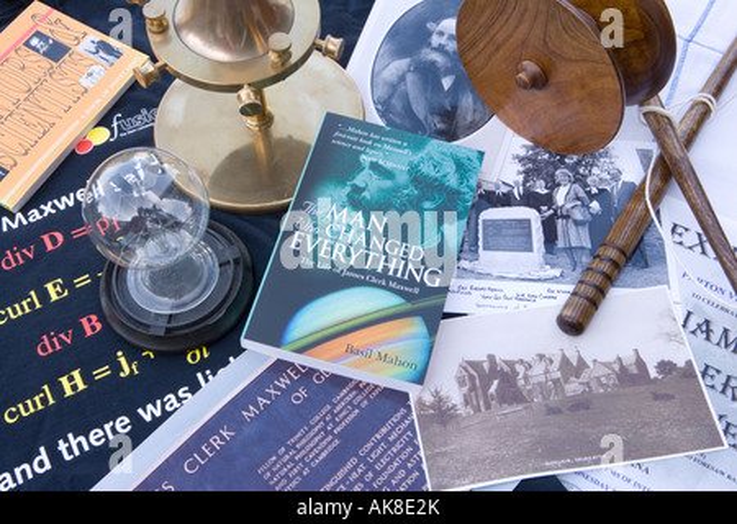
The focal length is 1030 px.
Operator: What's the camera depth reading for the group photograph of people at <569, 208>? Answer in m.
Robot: The distance from the camera to the group photograph of people at <569, 208> comes out to 0.919 meters.
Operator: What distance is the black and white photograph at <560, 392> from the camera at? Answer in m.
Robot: The black and white photograph at <560, 392> appears at a camera distance of 0.855 meters.
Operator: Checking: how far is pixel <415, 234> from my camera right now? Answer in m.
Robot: The photo places pixel <415, 234> at a depth of 0.896 meters.
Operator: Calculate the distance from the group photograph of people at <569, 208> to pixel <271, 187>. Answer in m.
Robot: Between the group photograph of people at <569, 208> and pixel <271, 187>, the distance is 0.265 meters.
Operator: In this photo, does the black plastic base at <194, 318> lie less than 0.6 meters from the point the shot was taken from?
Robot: Nope.
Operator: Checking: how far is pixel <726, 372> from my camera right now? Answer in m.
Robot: Pixel <726, 372> lies at roughly 0.859 meters from the camera.
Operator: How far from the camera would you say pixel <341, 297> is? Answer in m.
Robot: Pixel <341, 297> lies at roughly 0.874 meters from the camera.
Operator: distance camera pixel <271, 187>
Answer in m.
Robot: The z-distance from the camera to pixel <271, 187> is 0.918 meters.
